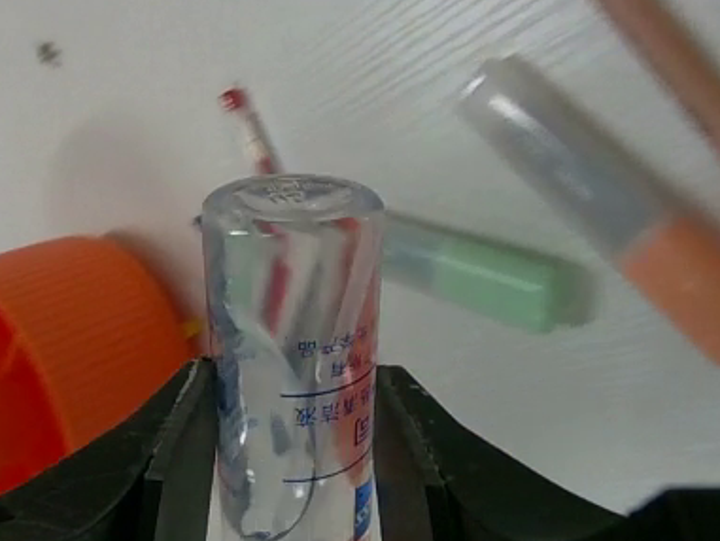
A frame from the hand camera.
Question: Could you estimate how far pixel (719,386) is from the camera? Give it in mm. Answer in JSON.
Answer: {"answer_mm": 235}

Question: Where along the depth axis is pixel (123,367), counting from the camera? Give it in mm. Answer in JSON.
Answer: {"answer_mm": 340}

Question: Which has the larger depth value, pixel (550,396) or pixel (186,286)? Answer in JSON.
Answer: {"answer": "pixel (186,286)"}

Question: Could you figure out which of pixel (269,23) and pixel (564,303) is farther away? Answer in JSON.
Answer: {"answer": "pixel (269,23)"}

